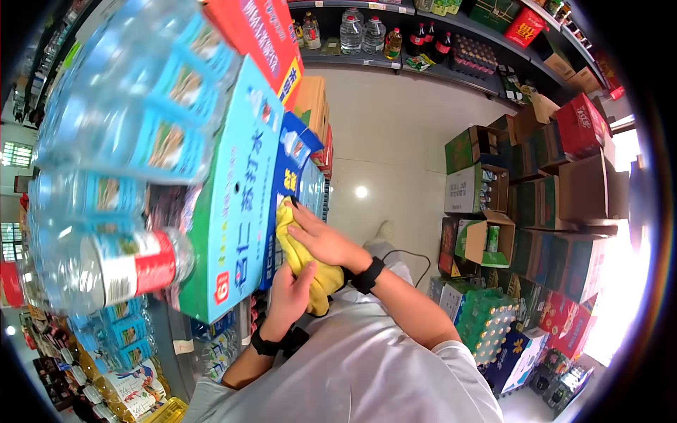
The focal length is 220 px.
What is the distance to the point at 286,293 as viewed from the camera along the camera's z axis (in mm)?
319

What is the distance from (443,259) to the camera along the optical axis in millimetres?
1199

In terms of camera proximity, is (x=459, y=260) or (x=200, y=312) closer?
(x=200, y=312)

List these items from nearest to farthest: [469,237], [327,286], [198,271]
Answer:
[198,271], [327,286], [469,237]

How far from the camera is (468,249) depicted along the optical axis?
2.581 feet

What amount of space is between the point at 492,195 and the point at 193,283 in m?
1.40

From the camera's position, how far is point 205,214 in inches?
8.60

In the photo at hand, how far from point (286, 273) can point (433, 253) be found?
4.302 feet

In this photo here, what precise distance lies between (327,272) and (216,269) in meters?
0.20

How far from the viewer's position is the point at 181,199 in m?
0.22

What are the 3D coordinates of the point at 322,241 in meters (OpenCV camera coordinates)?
(0.013, 0.054, 0.371)

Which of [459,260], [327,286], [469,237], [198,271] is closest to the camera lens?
[198,271]

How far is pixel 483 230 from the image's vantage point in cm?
76.1

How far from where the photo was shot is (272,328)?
1.011 feet

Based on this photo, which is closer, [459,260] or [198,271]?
[198,271]

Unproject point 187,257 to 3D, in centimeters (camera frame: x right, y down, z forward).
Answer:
(-14.8, 5.6, 21.5)

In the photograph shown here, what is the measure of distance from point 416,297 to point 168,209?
400mm

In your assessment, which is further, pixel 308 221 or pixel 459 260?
pixel 459 260

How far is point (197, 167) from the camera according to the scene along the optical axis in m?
0.19

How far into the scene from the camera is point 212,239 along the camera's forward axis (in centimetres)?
22.1

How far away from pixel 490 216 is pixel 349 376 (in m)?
0.98

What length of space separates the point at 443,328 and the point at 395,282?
0.447 ft

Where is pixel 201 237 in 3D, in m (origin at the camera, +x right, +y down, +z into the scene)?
(-0.127, 0.032, 0.219)
